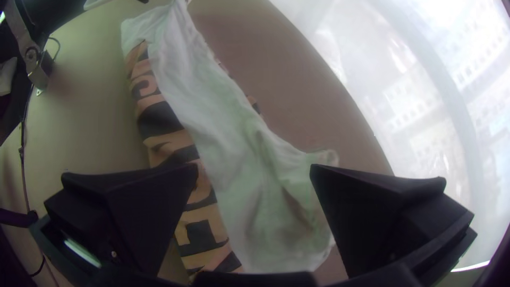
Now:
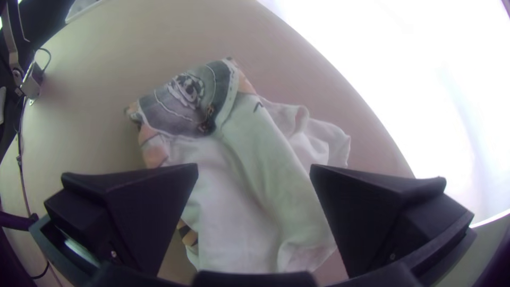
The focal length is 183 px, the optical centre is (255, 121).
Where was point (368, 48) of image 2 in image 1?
[392, 87]
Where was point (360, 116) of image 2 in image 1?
[374, 163]
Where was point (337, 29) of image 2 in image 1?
[364, 61]
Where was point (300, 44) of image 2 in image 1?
[327, 79]
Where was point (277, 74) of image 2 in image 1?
[301, 113]
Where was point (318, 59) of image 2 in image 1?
[343, 98]
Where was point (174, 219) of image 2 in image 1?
on the gripper
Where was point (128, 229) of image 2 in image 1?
on the gripper
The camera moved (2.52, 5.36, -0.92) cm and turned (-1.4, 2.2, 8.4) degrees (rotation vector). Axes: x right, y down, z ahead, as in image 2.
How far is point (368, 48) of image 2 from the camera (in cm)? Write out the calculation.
Same point in image 1: (392, 87)
Lens distortion: too large to triangulate
Estimated depth: about 45.6 cm
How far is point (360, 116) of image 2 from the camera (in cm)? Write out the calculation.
Same point in image 1: (374, 163)
Lens distortion: too large to triangulate
Estimated depth: about 32.6 cm
